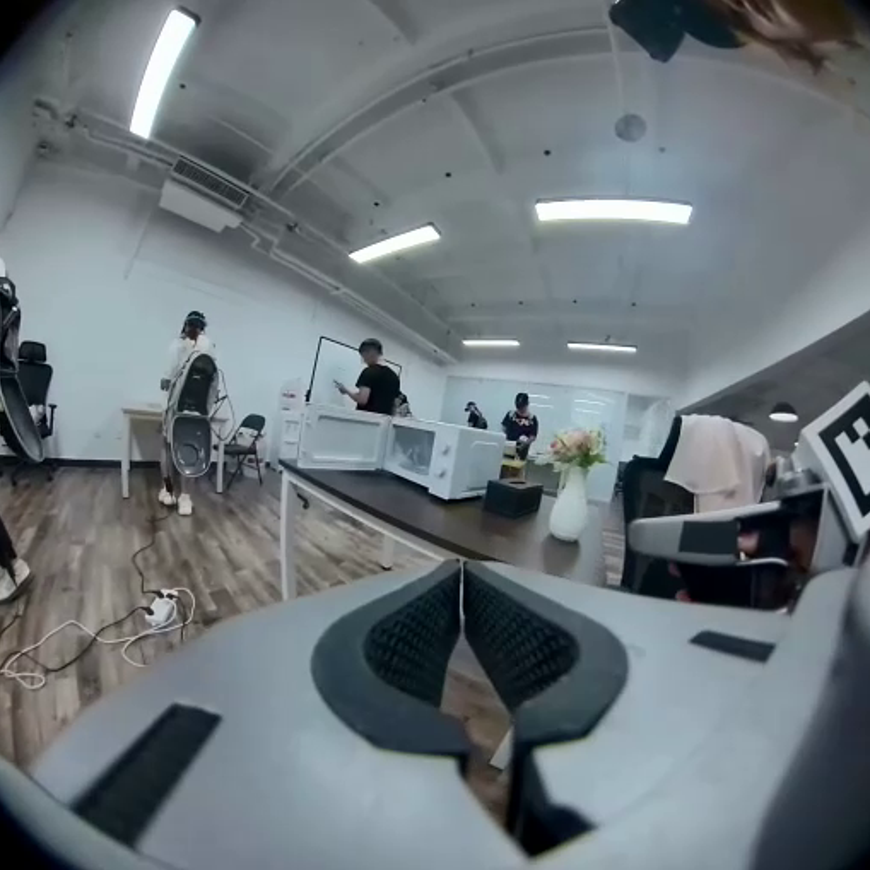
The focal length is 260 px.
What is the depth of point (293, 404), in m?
3.403
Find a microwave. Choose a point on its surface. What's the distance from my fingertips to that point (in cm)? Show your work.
Where the fingertips would meet: at (478, 552), depth ≈ 11.0 cm
Microwave: at (448, 460), depth ≈ 84.4 cm
Forward = object depth - fingertip depth = 84.4 - 11.0 = 73.4 cm
Right of the fingertips ≈ -4.9 cm
Down from the fingertips ≈ 3.4 cm
Distance = √(forward² + right² + down²) = √(73.4² + (-4.9)² + 3.4²) = 73.6 cm
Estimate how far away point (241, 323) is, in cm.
264.6
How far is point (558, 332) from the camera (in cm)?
552.6
